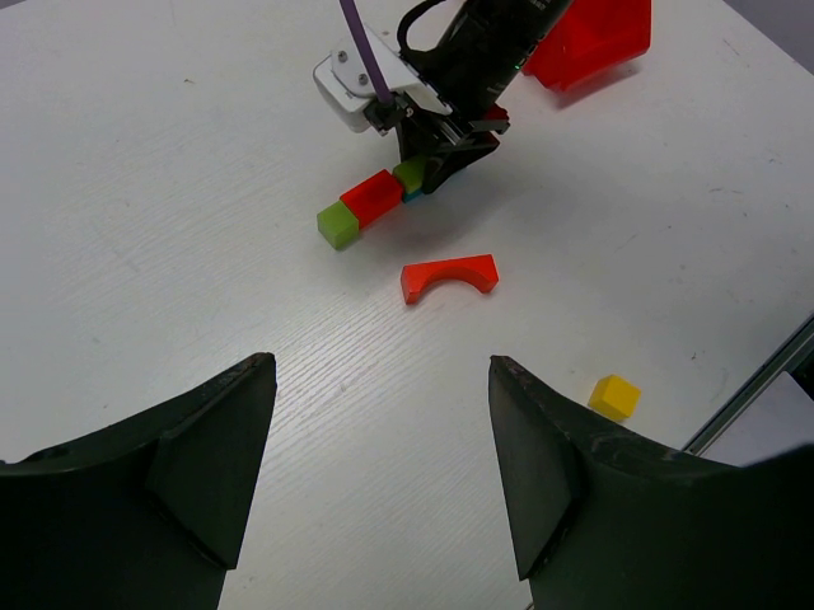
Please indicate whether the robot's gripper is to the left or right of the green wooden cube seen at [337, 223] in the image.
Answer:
Right
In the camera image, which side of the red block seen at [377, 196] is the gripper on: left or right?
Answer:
Right
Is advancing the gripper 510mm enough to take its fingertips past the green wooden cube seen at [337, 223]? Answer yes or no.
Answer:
Yes
